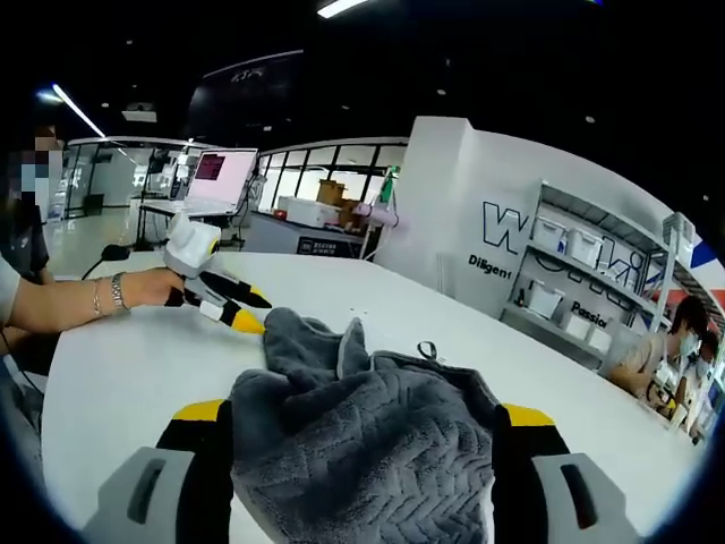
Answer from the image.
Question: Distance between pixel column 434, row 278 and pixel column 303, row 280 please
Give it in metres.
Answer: 2.422 metres.

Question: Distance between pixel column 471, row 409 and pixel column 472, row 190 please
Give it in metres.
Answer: 2.927 metres.

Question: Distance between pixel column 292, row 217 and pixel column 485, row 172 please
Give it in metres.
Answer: 2.357 metres.

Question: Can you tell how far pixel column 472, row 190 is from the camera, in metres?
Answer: 2.511 metres.

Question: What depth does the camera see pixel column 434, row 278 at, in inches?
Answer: 112.1 inches.

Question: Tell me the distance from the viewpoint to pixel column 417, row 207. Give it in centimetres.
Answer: 295.5 centimetres.

